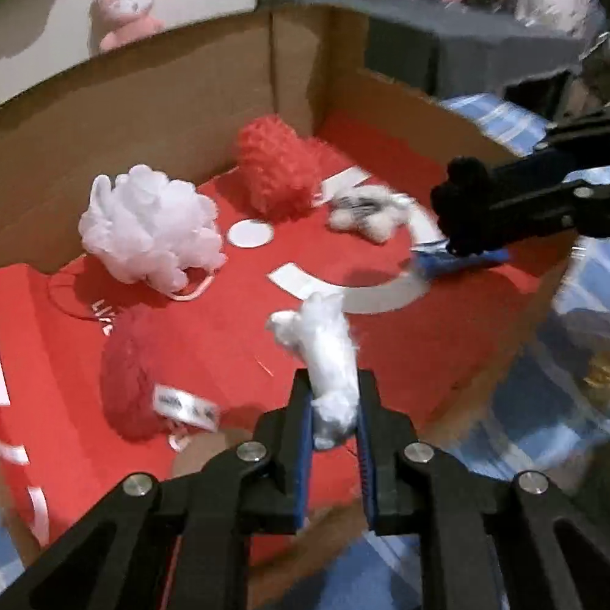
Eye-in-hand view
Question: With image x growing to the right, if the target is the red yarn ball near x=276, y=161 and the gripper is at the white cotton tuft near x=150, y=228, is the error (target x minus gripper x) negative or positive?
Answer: Positive.

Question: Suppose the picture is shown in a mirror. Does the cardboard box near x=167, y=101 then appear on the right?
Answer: Yes.

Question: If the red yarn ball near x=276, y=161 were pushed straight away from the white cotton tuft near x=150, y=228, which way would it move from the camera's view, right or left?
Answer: Right.

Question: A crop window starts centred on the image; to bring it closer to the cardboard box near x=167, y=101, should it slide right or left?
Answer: Left.

